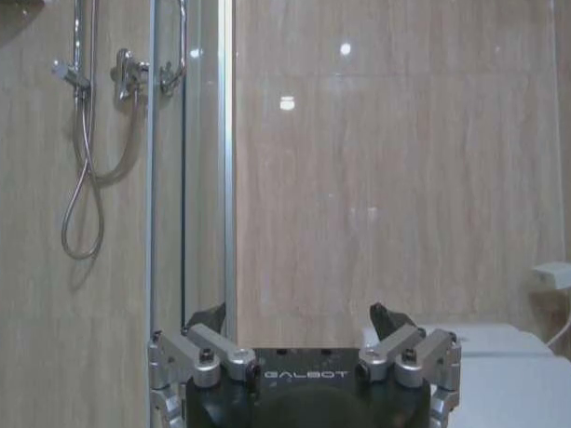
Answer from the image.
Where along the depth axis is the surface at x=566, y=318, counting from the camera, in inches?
37.0 inches

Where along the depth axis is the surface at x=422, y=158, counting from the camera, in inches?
38.6 inches

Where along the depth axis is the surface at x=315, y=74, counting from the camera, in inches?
39.2 inches

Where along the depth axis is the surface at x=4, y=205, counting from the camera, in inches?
38.4 inches

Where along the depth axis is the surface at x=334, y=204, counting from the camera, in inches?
38.4 inches

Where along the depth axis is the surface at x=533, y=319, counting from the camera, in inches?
38.6 inches

